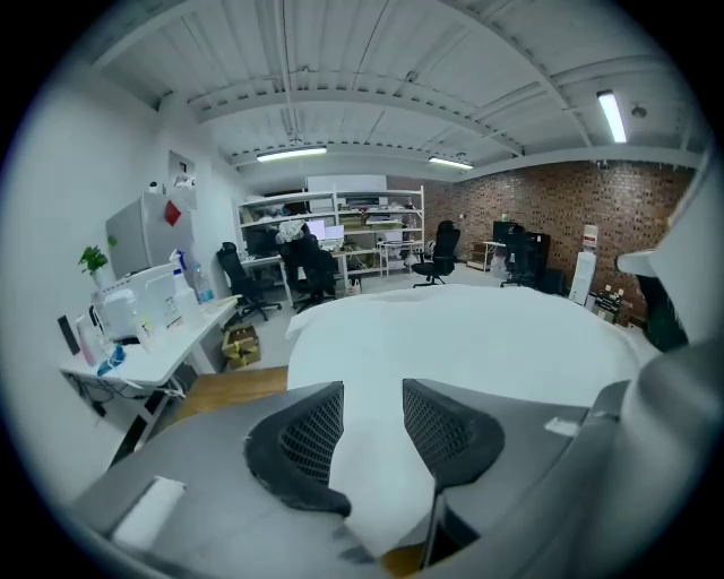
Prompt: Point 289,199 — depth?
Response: Estimated at 2.92 m.

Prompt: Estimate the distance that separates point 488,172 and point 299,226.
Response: Close to 4.48 m.

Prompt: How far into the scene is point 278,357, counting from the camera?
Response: Somewhere near 1.43 m.

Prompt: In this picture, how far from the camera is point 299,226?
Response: It's roughly 1.66 m from the lens.

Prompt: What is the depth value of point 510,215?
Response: Looks like 2.91 m.

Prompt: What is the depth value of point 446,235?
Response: That's 2.31 m.

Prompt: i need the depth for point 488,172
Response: 3.06 m, roughly.

